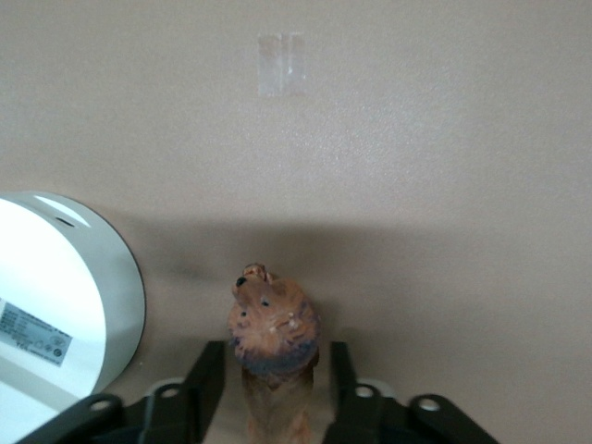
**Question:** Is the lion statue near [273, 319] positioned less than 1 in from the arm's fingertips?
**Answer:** No

